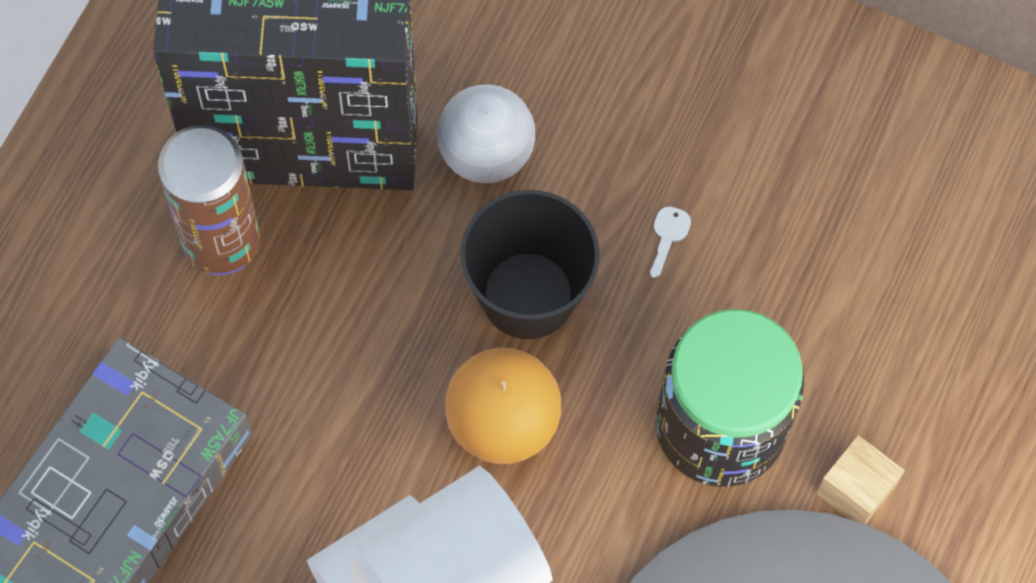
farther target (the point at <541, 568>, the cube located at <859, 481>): The cube located at <859, 481>
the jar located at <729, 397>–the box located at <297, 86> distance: 0.33 m
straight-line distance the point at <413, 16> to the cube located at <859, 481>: 0.46 m
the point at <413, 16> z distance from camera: 1.69 m
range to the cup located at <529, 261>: 1.62 m
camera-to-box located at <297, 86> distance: 1.50 m
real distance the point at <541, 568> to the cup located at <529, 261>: 0.54 m
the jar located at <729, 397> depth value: 1.47 m
